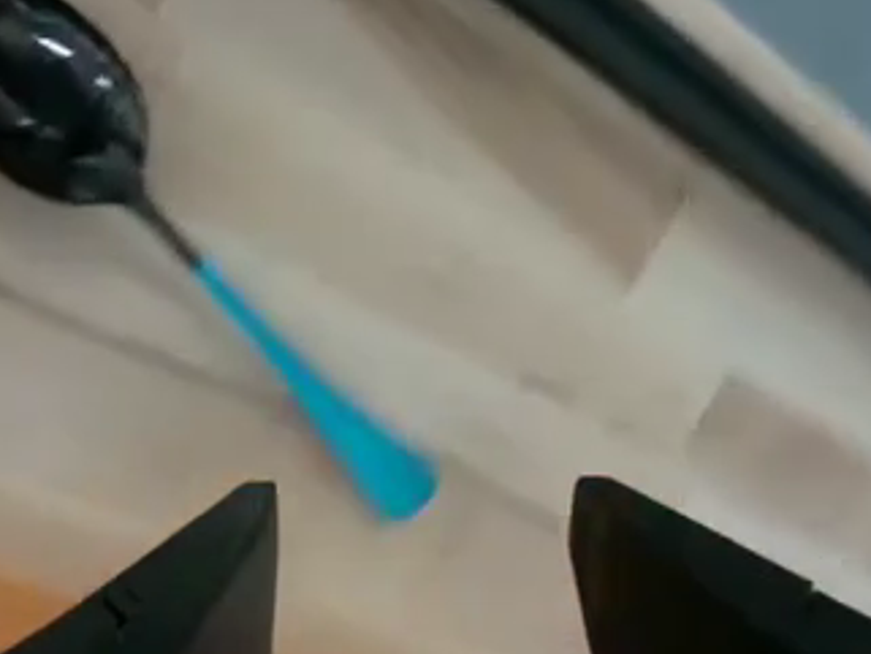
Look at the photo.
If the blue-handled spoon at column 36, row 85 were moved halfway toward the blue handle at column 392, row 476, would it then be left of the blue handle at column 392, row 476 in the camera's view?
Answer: yes
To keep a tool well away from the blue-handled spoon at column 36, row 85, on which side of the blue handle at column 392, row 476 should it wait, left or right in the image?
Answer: right
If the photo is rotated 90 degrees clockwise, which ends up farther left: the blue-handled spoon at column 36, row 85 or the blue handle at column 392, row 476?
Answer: the blue handle
